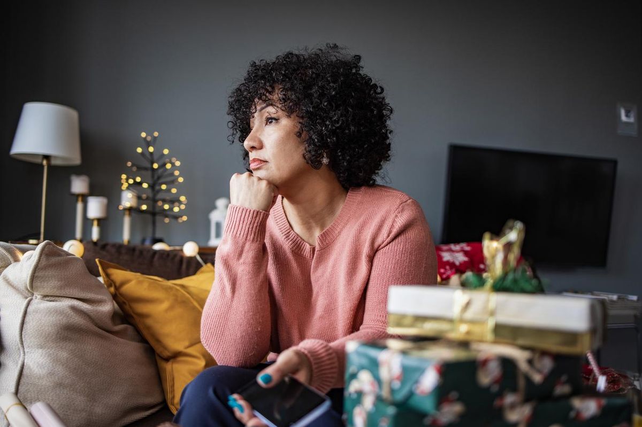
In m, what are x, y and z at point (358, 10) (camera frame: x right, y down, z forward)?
(0.25, -1.35, 3.64)

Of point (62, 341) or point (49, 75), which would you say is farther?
point (49, 75)

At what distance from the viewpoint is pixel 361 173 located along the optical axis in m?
1.29

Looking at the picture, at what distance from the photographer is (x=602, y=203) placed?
3902 mm

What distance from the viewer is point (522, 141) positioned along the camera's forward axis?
3902 millimetres

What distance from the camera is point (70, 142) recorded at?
8.93 feet

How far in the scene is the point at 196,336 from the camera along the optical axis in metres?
1.40

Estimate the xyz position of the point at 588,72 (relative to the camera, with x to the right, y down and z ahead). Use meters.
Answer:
(1.98, -1.04, 4.05)

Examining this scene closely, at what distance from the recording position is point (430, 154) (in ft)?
12.2

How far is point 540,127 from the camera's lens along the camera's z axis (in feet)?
12.9

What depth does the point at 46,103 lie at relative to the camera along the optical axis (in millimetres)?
2658

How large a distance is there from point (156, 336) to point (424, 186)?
2.63m

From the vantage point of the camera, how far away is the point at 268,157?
3.98 ft

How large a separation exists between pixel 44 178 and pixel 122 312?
1.67 meters

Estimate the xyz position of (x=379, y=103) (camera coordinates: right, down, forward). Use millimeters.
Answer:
(145, -275, 1361)

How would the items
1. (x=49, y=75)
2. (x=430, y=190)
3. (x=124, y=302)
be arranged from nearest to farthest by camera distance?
(x=124, y=302) → (x=49, y=75) → (x=430, y=190)

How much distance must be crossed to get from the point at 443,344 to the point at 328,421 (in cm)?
34

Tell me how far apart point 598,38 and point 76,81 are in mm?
3647

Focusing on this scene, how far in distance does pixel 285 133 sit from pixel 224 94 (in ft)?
7.40

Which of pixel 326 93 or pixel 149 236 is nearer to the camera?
pixel 326 93

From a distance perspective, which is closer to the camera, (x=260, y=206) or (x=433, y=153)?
(x=260, y=206)

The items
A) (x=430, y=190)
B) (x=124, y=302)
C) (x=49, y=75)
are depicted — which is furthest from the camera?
(x=430, y=190)

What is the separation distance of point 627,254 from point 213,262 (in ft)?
11.4
